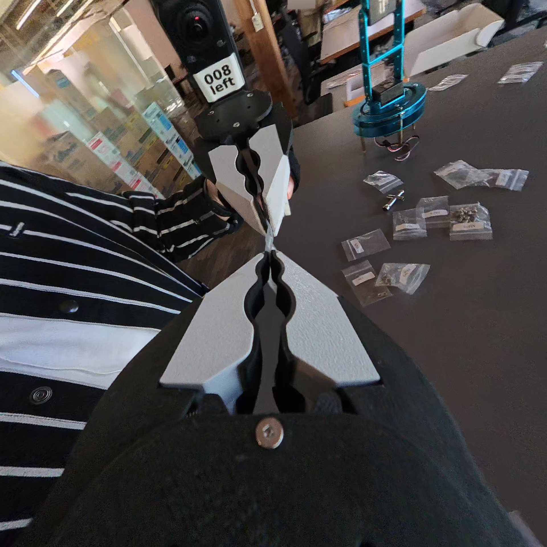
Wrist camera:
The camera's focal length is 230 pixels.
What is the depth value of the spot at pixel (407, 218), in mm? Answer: Roughly 345 mm.
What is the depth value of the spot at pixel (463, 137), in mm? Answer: Roughly 391 mm.
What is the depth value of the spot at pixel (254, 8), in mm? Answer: Roughly 2515 mm.
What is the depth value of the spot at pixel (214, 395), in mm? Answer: Roughly 61 mm.
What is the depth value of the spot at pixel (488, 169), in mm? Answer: Roughly 334 mm.
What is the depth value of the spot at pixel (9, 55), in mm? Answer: Roughly 2368 mm.
